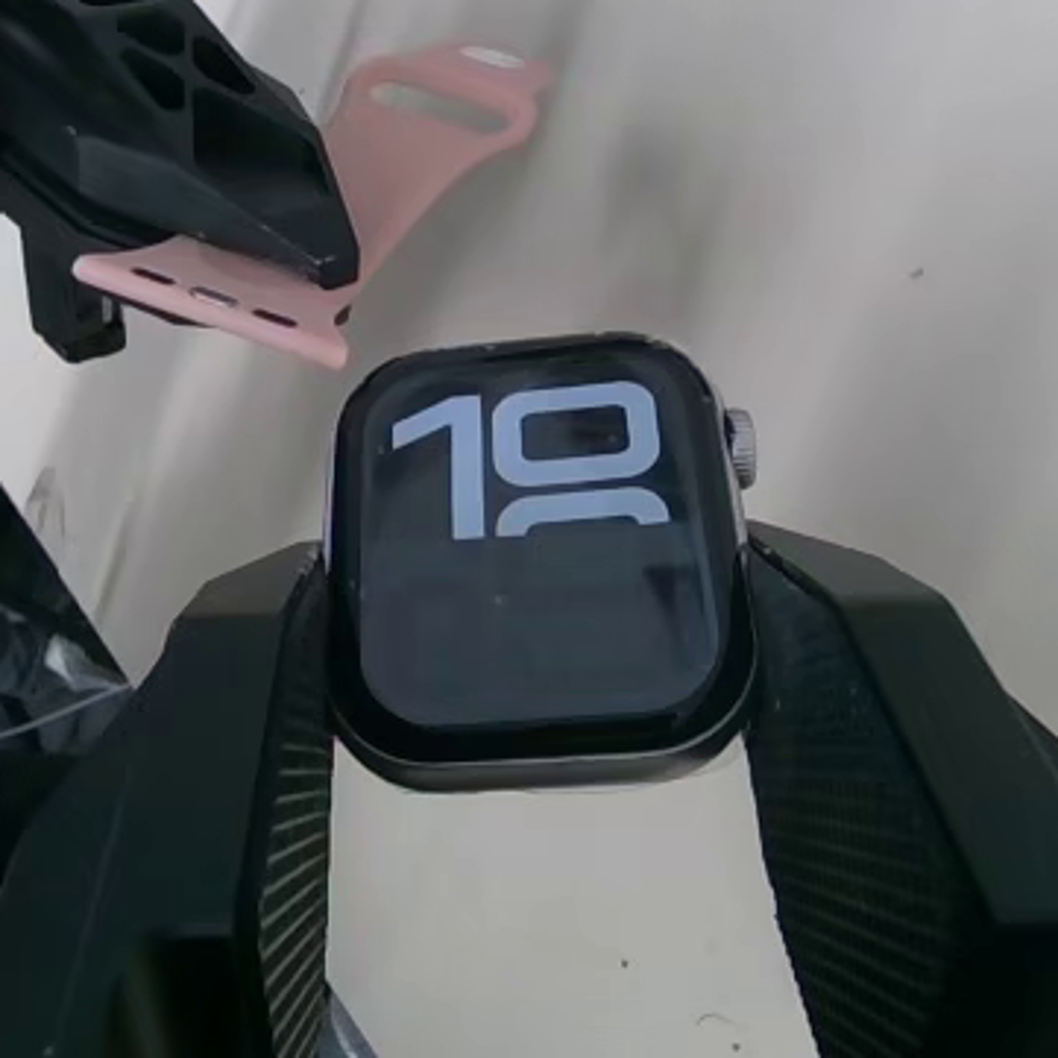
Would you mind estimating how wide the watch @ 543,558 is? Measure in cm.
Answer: 3.4 cm
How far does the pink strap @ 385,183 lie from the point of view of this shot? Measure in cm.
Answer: 14.2 cm
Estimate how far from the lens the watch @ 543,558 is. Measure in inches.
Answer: 3.5 in
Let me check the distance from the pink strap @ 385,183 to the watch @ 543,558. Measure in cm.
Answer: 6.8 cm
